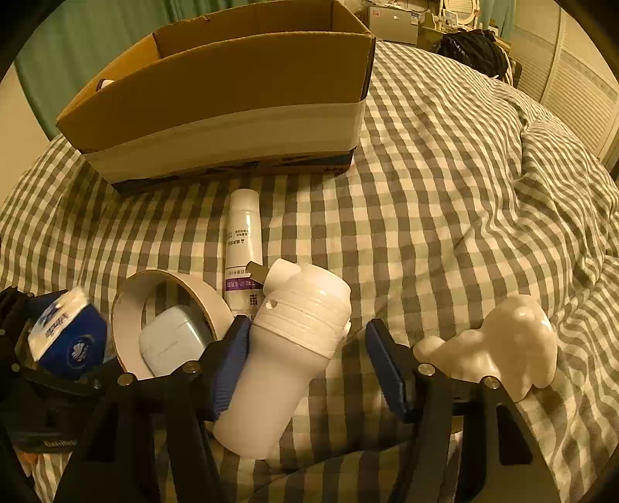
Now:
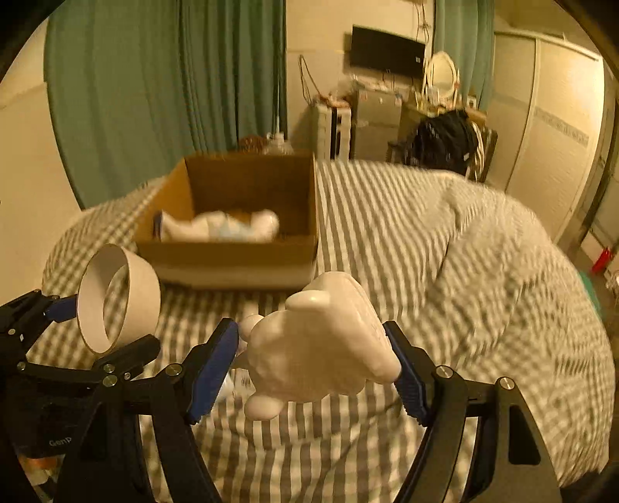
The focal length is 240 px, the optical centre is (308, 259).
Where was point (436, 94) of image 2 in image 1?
[455, 19]
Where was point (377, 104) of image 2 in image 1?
[391, 21]
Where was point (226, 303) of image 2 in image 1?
[206, 199]
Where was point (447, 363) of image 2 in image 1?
[568, 295]
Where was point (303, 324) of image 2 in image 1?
moved
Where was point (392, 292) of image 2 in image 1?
[483, 174]
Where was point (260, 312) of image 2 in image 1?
[263, 206]
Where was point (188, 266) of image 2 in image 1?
[134, 137]
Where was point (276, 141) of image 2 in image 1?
hidden
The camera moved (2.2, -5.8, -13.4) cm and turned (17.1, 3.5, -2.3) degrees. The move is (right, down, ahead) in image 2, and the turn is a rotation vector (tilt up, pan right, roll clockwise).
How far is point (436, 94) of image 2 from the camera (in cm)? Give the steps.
In image 1: (455, 19)
Lens distortion: too large to triangulate
Estimated depth: about 166.6 cm
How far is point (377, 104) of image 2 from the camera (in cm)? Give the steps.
In image 1: (391, 21)
Lens distortion: too large to triangulate
Estimated depth: about 157.3 cm
